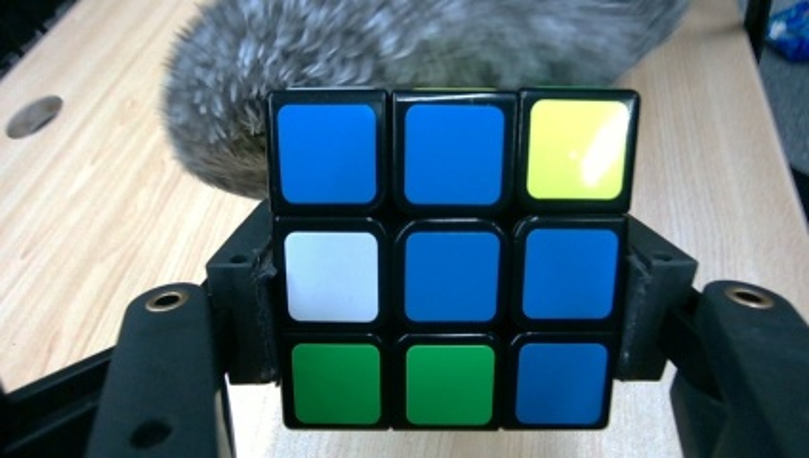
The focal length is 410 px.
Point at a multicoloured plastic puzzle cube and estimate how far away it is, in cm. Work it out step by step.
Location: (451, 193)
Endpoints: (275, 258), (622, 258)
Size in pixels = 622 − 275 = 347 px
Actual size ≈ 6.3 cm
Depth = focal length × actual size / size in pixels = 410 × 6.3 / 347 = 7.4 cm
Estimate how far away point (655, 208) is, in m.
0.193
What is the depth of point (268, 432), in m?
0.174
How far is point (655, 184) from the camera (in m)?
0.200
